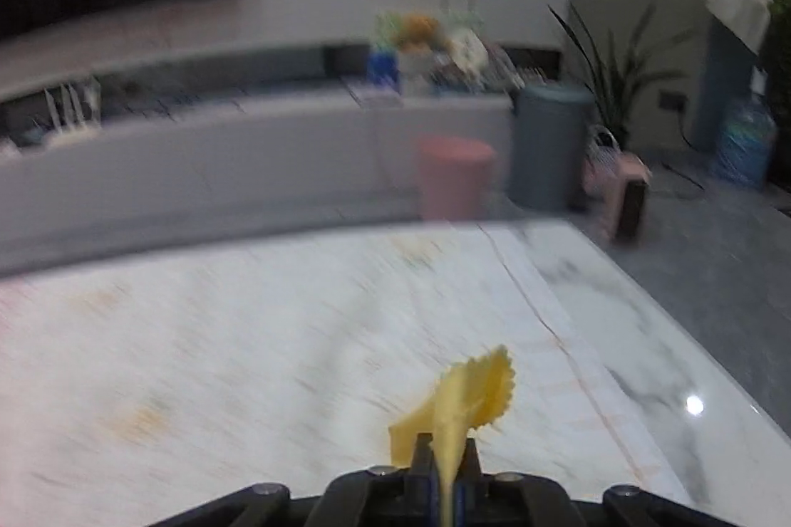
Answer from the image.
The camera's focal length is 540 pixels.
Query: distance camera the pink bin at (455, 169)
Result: It's 1.343 m away.
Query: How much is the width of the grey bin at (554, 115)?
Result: 0.223 m wide.
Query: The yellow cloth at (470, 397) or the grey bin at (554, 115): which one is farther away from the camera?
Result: The grey bin is further.
